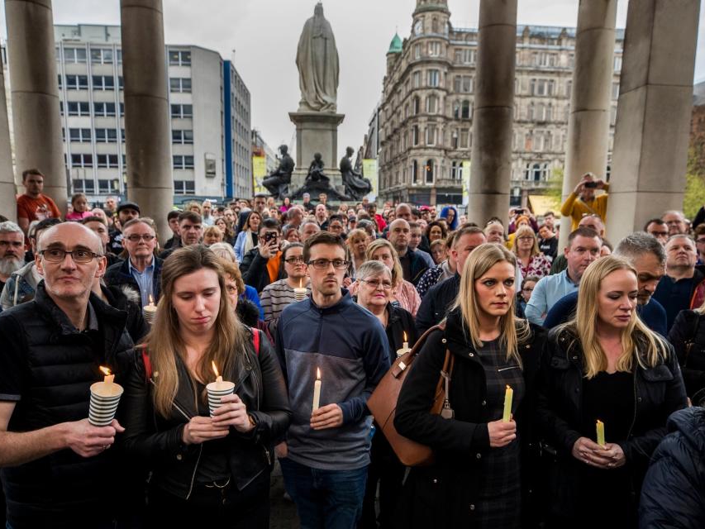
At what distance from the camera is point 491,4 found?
10295mm

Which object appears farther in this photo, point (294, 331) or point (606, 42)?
point (606, 42)

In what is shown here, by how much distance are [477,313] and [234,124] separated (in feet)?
242

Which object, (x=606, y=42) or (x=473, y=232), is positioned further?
(x=606, y=42)

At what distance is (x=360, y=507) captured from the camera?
2861 millimetres

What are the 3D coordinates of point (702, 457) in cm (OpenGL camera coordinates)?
(143, -79, -183)

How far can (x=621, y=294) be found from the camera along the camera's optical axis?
2.64 metres

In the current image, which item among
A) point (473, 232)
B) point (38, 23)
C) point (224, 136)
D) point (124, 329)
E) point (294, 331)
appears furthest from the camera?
point (224, 136)

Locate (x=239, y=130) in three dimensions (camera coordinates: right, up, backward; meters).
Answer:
(-19.96, 23.60, -75.86)

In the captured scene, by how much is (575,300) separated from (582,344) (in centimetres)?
74

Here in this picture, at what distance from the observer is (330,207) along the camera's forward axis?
793 inches

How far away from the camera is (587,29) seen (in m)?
10.4

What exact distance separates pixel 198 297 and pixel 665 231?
664cm

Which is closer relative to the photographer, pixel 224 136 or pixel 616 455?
pixel 616 455

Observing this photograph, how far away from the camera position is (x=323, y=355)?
280 centimetres

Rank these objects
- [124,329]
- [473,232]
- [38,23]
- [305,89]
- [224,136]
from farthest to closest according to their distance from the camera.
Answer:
[224,136], [305,89], [38,23], [473,232], [124,329]

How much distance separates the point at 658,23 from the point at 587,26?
3.75 meters

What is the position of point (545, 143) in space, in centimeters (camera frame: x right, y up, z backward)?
(3174, 1992, -7295)

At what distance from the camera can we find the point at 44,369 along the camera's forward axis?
1.91m

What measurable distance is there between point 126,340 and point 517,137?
259ft

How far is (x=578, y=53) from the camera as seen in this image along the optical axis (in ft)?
35.1

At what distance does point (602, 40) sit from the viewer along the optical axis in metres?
10.3

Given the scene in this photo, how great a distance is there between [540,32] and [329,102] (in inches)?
2650
